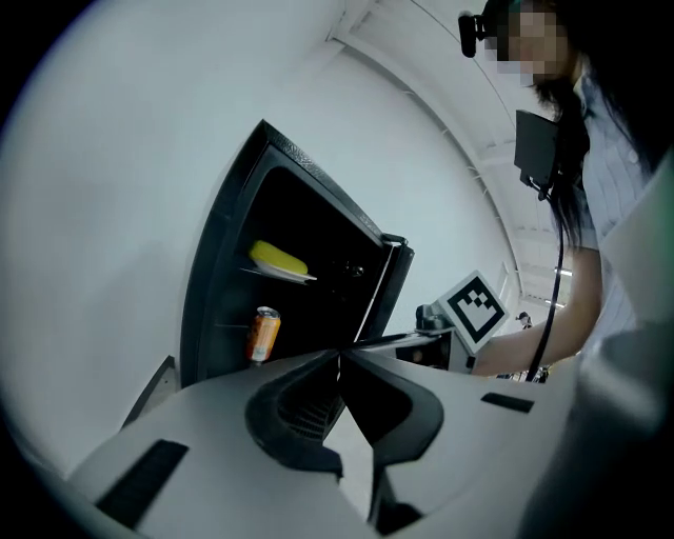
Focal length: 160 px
What's the camera's distance to pixel x=459, y=326? roughly 4.8 in
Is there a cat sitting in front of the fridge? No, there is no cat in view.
How far away does the can seen at x=261, y=333 sit from the point where this was shot? roughly 12.1 in
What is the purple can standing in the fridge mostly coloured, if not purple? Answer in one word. Orange
Are the camera and pixel x=321, y=162 less than 20 in apart? Return a boolean. false
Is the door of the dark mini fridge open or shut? The fridge door is open.
What's the camera depth reading for pixel x=385, y=270? roughly 15.3 in
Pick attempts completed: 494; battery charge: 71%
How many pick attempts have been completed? 494 pick attempts
